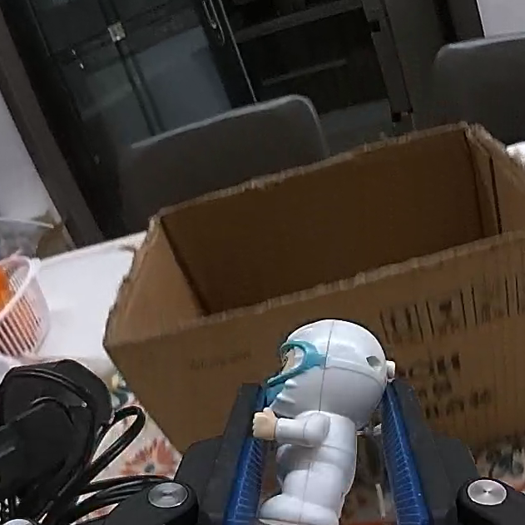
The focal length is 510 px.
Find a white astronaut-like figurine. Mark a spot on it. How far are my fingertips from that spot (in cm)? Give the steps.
Where the fingertips would meet: at (327, 406), depth ≈ 12.9 cm
White astronaut-like figurine: at (326, 388), depth ≈ 10.8 cm
Forward = object depth − fingertip depth = 10.8 − 12.9 = -2.1 cm
Right of the fingertips ≈ 0.0 cm
Down from the fingertips ≈ -1.0 cm
Total distance = √(forward² + right² + down²) = √((-2.1)² + 0.0² + (-1.0)²) = 2.3 cm
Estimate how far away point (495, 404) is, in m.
0.269
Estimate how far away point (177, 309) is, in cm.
34.0
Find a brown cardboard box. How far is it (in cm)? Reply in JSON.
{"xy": [428, 238], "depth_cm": 37.3}
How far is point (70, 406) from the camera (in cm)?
15.6
